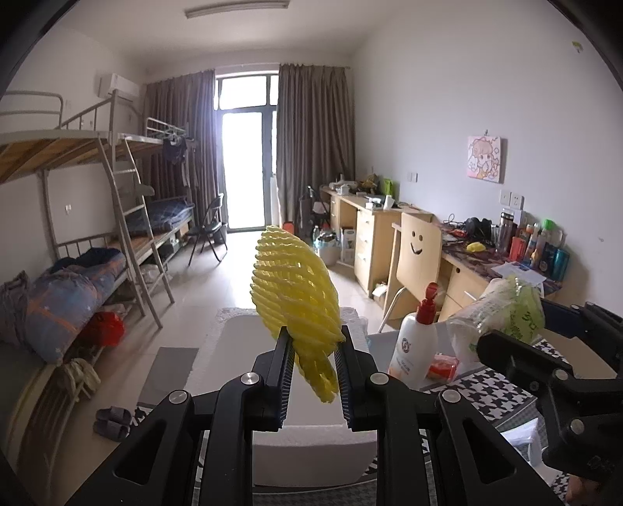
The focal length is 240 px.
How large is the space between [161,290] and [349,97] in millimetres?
3635

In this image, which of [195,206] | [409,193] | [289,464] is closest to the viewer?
[289,464]

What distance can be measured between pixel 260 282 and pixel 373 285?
1902 mm

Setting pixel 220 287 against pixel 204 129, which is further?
pixel 204 129

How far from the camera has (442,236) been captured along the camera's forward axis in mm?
921

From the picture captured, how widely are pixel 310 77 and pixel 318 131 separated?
0.93 m

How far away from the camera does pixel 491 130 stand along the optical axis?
975 millimetres

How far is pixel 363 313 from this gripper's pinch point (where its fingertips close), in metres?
1.76

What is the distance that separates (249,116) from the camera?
9.795 ft

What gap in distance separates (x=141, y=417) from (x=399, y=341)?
1.406 feet

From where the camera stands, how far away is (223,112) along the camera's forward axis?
2841 millimetres

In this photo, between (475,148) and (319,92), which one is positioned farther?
(319,92)

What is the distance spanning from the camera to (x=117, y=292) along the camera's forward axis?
1.69 m

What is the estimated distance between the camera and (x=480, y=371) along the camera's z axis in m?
0.35

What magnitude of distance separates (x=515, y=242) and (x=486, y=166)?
22.38 inches

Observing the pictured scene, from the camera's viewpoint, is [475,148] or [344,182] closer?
[475,148]

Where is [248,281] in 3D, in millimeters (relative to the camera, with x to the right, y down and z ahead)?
(-620, 102, 2246)

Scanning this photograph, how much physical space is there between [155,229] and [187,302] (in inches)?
44.47

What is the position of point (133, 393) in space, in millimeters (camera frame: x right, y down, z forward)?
(-1033, 704, 949)

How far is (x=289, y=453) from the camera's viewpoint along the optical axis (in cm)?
13.8

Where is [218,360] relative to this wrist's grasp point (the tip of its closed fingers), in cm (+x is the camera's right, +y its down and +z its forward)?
(-9.7, 5.7, 9.0)

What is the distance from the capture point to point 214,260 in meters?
2.67

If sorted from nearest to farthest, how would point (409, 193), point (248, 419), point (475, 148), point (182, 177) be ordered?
1. point (248, 419)
2. point (475, 148)
3. point (409, 193)
4. point (182, 177)

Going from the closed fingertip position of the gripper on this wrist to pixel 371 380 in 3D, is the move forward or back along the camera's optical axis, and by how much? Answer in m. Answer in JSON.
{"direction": "back", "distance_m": 0.056}

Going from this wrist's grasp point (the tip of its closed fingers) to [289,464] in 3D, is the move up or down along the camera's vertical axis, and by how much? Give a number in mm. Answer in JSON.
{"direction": "down", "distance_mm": 127}

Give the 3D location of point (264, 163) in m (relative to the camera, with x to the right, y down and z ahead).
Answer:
(-0.743, -1.635, 3.347)

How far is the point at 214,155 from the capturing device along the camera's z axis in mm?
2968
